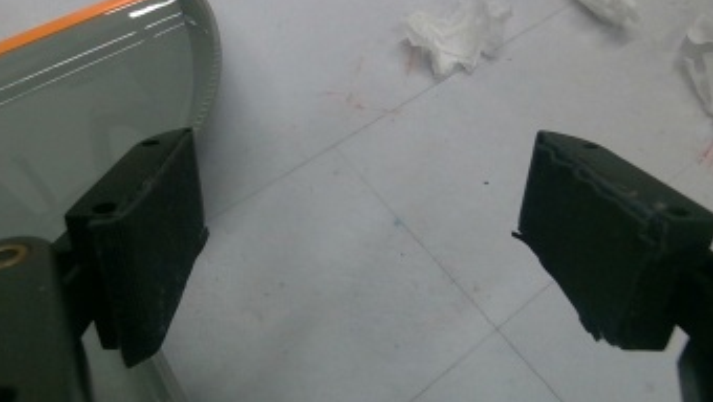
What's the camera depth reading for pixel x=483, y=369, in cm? 14.8
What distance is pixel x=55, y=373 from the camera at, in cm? 5.0
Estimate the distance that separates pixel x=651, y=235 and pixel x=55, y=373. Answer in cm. 8.7
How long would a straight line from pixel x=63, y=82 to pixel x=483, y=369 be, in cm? 21.2
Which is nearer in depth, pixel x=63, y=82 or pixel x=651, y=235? pixel x=651, y=235
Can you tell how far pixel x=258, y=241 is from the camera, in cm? 16.7
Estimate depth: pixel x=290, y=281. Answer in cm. 16.0
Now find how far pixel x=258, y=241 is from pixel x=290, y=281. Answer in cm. 2.0
